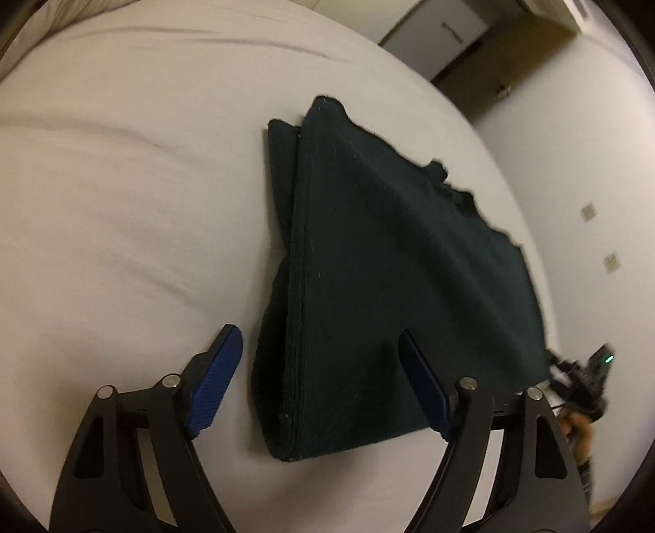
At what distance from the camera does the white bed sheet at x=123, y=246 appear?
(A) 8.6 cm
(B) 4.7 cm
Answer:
(A) 8.6 cm
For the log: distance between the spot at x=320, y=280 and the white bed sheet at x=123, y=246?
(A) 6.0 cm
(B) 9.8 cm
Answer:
(B) 9.8 cm
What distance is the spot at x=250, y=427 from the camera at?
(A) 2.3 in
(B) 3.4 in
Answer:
(B) 3.4 in
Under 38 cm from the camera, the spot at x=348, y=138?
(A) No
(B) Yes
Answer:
(B) Yes
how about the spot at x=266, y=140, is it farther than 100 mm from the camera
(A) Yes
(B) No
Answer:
(A) Yes
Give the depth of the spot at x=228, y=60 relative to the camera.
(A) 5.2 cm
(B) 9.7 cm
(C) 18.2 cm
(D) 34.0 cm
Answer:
(C) 18.2 cm
